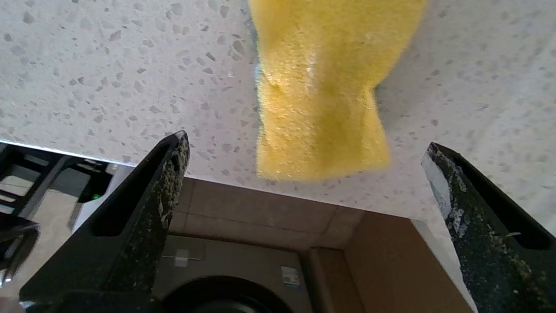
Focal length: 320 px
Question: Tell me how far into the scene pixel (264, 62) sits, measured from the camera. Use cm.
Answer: 12.1 cm

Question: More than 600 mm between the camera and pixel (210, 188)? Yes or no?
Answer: yes

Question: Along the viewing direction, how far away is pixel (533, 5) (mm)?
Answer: 129 mm

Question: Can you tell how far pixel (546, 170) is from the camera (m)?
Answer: 0.128 m

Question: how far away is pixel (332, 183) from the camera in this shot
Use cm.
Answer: 16.4 cm

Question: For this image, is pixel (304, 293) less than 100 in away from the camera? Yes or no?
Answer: yes

